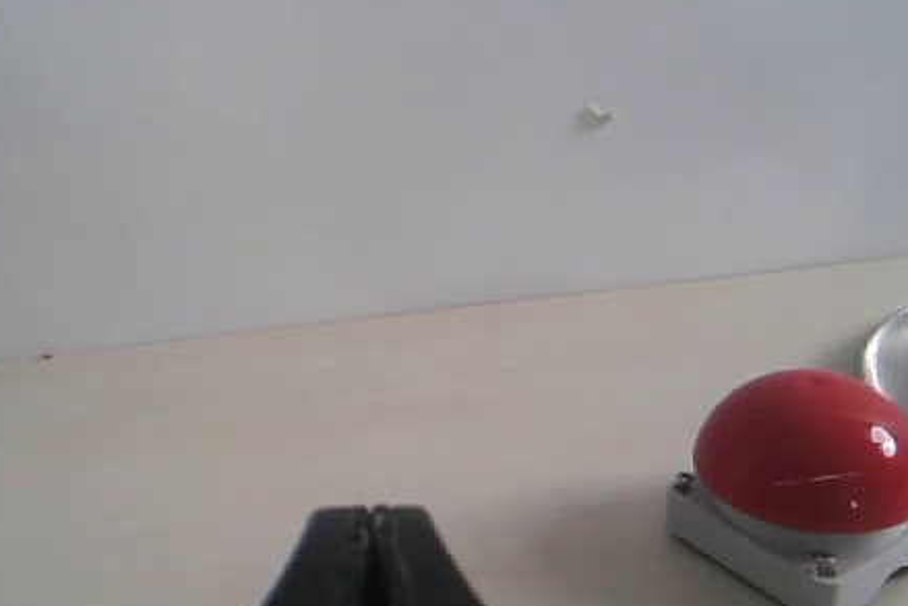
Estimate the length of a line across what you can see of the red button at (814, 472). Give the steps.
Physical span ≈ 6.8 cm
Edge pixels: (814, 371), (814, 532)
Span in pixels = 532 - 371 = 161 px
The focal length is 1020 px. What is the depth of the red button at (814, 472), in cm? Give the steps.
Depth = focal length × physical span / span in pixels = 1020 × 6.8 / 161 = 43.1 cm
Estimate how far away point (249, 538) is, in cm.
49.7
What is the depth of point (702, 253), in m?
0.695
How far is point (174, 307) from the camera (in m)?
0.703
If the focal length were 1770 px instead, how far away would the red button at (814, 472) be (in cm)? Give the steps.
Depth = focal length × physical span / span in pixels = 1770 × 6.8 / 161 = 74.8 cm
